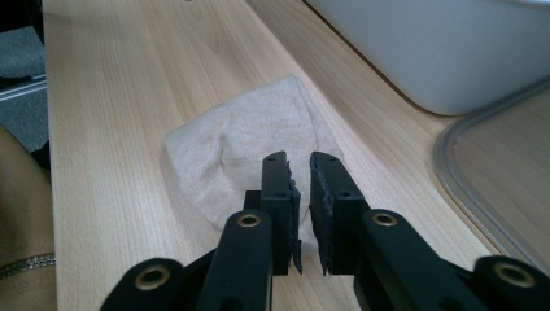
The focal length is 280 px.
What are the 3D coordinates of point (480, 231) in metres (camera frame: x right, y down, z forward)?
(0.105, 0.039, 0.143)

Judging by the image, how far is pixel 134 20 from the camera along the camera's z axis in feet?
0.815

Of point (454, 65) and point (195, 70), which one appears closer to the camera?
point (454, 65)

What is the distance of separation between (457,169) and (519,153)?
47mm

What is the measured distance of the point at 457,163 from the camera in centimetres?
15.6

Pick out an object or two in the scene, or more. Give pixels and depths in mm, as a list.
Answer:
- cloth (247,141): 139 mm

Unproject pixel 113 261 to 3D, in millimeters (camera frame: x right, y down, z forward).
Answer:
(-80, 53, 139)

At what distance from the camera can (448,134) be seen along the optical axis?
0.167 metres

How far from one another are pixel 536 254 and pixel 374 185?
0.080 meters

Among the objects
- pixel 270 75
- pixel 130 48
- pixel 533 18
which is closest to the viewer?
pixel 533 18

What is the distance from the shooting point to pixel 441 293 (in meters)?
0.044

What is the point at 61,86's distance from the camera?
0.206 meters

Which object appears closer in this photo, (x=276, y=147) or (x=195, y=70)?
(x=276, y=147)

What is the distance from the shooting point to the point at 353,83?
0.658ft

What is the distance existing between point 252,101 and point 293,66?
2.67 inches

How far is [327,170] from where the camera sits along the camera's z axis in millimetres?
78

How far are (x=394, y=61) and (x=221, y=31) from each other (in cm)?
14.1

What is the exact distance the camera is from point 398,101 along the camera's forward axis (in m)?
0.191
